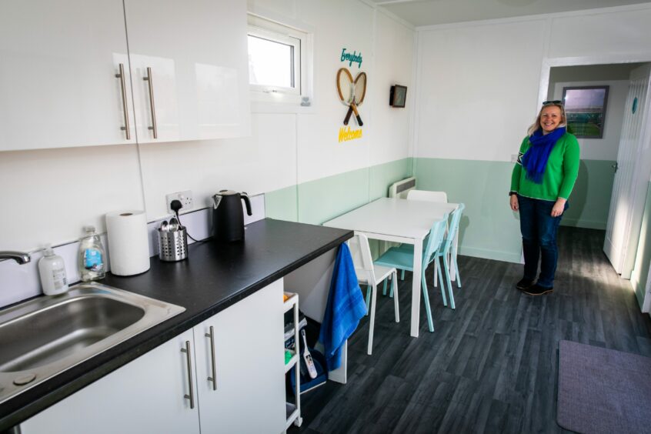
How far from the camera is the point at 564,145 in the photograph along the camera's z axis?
3.29 m

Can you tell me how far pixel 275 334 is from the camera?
180 cm

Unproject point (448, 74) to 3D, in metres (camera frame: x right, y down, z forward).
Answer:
(1.24, -1.44, 4.46)

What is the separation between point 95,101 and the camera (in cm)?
131

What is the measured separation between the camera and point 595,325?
3.13 metres

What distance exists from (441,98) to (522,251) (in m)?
1.75

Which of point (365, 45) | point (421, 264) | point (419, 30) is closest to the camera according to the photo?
point (421, 264)

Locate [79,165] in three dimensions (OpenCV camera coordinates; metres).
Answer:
(-0.87, -0.18, 1.55)

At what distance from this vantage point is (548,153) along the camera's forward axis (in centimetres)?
332

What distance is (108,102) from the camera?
135 cm

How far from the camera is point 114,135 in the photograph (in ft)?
4.53

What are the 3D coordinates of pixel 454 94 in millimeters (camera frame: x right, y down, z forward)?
(1310, -1247, 4484)

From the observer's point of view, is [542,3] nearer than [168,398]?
No

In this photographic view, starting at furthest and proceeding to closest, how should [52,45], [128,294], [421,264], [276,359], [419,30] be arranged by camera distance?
[419,30] > [421,264] > [276,359] > [128,294] > [52,45]

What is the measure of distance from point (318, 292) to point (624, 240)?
3.25 metres

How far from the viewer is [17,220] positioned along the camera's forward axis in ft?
4.58

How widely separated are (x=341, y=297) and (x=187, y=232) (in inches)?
31.8

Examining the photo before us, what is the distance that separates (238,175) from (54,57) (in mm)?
1217

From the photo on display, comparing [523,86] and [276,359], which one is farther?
[523,86]

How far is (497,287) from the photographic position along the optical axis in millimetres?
3816

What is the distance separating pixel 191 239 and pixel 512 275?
316cm

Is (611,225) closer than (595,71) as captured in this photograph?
Yes

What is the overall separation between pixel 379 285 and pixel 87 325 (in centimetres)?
262
